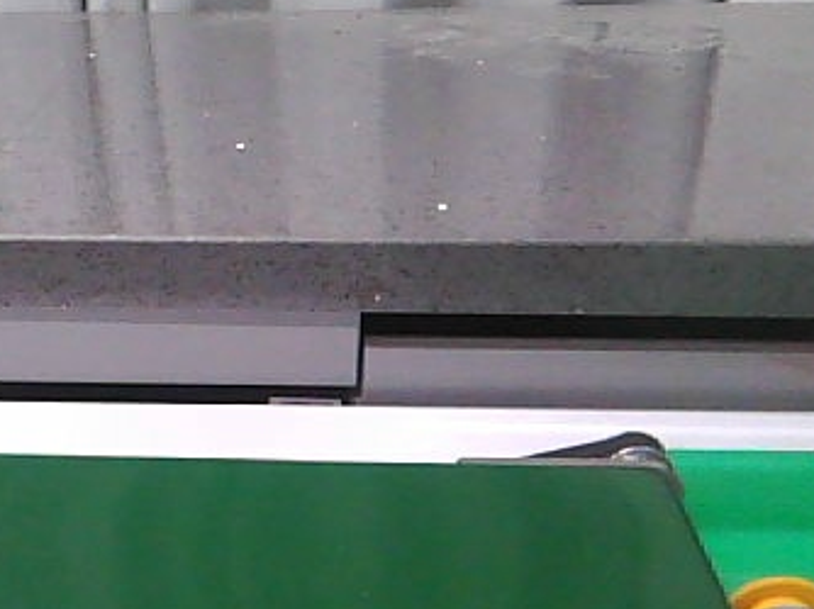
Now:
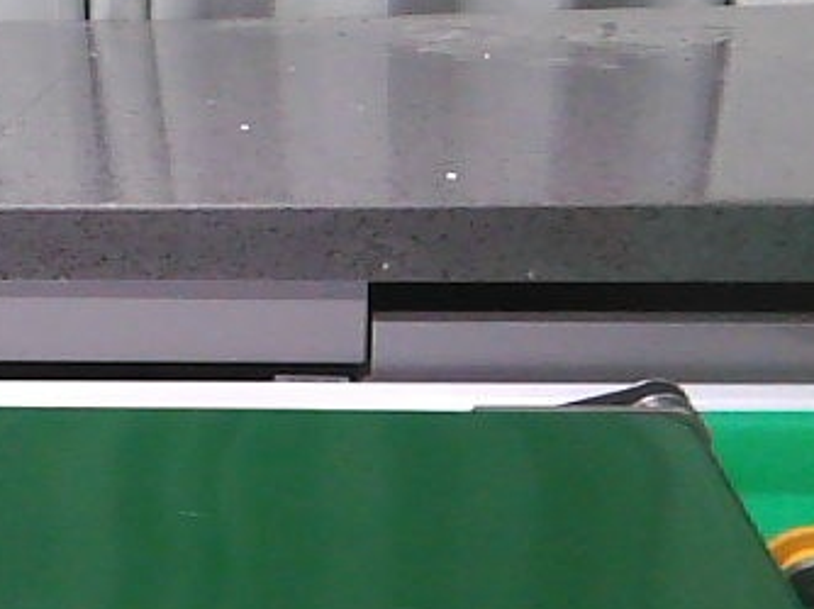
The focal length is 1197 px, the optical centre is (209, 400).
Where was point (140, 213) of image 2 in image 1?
[139, 245]
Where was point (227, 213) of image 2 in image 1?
[224, 244]
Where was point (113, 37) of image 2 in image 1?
[110, 34]
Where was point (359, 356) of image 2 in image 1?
[351, 379]
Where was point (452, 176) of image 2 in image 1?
[443, 207]
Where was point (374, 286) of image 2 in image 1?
[366, 316]
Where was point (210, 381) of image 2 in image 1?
[207, 401]
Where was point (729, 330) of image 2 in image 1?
[709, 358]
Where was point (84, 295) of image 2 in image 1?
[84, 320]
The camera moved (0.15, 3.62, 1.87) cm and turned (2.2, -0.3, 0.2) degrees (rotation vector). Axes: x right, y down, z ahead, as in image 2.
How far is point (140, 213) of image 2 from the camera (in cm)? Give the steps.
Match in image 1: (139, 245)
Lens distortion: small
Corrected for the turn = (139, 245) rotated by (-2.2, 0.3, -0.2) degrees = (145, 292)
Shift in y = 292 - 213 = 79 px
Pixels from centre = 292 - 400 = -108 px
Depth = (focal length * move down - pixels from centre * move ahead) / shift = (1197 * 3.62 - (-108) * 1.87) / 79 = (4333.14 - (-201.96)) / 79 = 4535.1 / 79 = 57.4 cm
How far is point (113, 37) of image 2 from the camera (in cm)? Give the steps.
Match in image 1: (110, 34)
Lens distortion: small
Corrected for the turn = (110, 34) rotated by (-2.2, 0.3, -0.2) degrees = (116, 84)
Shift in y = 84 - 37 = 47 px
Pixels from centre = 84 - 400 = -316 px
Depth = (focal length * move down - pixels from centre * move ahead) / shift = (1197 * 3.62 - (-316) * 1.87) / 47 = (4333.14 - (-590.92)) / 47 = 4924.06 / 47 = 104.8 cm
